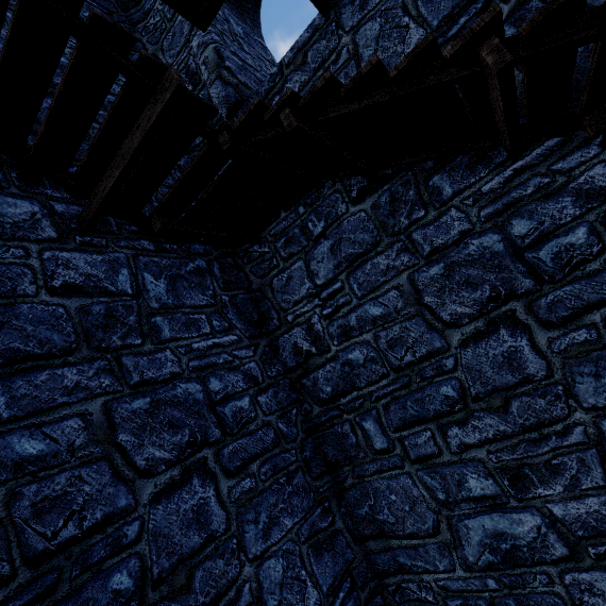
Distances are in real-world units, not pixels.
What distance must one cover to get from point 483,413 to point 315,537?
8.28ft

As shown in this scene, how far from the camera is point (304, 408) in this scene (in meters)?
4.93

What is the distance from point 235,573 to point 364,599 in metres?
2.02

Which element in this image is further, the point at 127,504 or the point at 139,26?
the point at 139,26

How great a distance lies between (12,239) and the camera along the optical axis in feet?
11.0

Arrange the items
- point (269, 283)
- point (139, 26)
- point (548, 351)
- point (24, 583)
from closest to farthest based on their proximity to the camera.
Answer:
point (24, 583) → point (548, 351) → point (269, 283) → point (139, 26)

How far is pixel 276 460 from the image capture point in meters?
4.31

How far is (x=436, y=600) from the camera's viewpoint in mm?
4088

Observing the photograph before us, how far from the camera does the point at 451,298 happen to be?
12.5ft

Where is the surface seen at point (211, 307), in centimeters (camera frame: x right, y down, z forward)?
(-128, 7, 479)

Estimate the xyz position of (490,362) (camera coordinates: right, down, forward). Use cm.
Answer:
(203, 64, 362)

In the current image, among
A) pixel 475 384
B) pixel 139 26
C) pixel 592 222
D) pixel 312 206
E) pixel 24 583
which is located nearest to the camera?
pixel 24 583

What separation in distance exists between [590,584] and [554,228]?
348 cm

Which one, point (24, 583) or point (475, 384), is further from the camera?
point (475, 384)

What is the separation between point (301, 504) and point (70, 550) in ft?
8.21

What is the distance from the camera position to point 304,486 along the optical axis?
14.5ft

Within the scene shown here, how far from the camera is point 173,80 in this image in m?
2.83

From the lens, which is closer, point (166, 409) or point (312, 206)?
point (166, 409)

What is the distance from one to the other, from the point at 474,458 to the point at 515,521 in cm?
70

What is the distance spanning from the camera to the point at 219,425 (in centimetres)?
397

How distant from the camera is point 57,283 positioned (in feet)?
11.3

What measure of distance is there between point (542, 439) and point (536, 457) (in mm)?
209

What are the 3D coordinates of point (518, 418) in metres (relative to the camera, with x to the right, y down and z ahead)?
(2.26, 1.21, 3.50)
